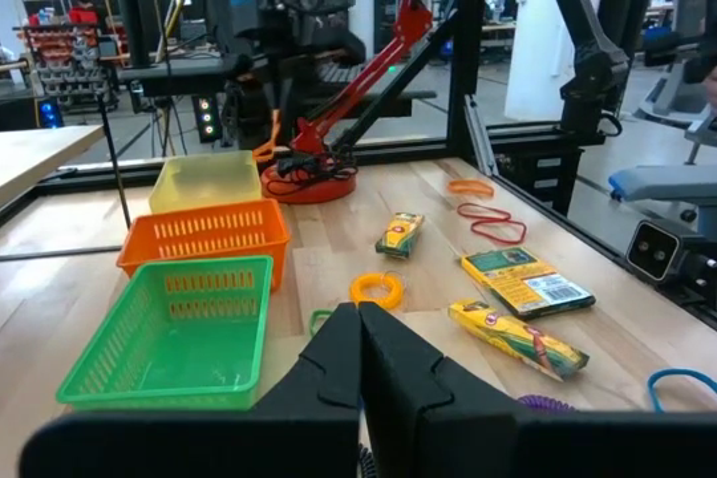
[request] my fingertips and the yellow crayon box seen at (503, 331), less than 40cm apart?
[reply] yes
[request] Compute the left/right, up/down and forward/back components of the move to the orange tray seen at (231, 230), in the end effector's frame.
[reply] left: 10.9cm / down: 9.4cm / forward: 35.7cm
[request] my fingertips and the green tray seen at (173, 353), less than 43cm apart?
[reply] yes
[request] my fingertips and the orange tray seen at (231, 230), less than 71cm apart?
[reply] yes
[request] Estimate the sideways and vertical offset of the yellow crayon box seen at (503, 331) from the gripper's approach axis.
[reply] right: 12.5cm / down: 11.3cm
